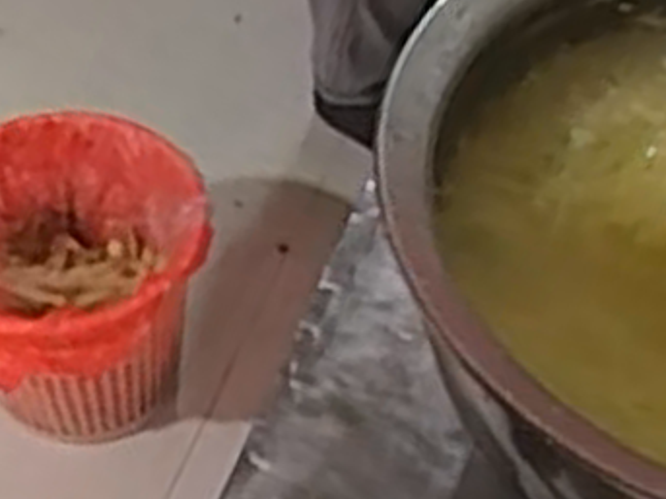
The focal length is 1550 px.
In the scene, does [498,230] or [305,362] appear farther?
[305,362]

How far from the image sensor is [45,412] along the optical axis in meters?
1.485

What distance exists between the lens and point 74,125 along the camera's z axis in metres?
1.469

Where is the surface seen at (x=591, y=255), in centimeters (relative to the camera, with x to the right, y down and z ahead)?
(8.9, 0.2, 53.2)

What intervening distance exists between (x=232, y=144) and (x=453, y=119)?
48.31 inches

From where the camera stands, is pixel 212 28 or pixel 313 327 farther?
pixel 212 28

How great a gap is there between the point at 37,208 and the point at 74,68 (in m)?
0.368

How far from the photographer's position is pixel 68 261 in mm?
1502

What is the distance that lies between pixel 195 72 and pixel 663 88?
129.2cm

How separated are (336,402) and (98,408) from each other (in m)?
0.895

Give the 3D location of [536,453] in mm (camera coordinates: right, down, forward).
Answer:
(61, 61, 456)

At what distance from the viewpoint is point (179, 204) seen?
1446 millimetres

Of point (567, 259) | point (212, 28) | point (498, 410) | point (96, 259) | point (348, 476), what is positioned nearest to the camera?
point (498, 410)

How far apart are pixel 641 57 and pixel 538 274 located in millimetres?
111

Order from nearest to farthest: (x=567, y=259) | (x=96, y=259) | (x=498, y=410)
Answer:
(x=498, y=410) → (x=567, y=259) → (x=96, y=259)

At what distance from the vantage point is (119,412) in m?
1.511

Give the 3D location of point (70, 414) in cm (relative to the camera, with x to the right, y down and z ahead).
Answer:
(-25.2, 15.9, 148.7)

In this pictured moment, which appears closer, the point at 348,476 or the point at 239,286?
the point at 348,476

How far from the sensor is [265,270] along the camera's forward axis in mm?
1651

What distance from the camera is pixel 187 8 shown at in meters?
1.870

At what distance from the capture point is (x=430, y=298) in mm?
467

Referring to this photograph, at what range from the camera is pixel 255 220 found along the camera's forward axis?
5.575 ft

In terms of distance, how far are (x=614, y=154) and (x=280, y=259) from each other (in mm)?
1118
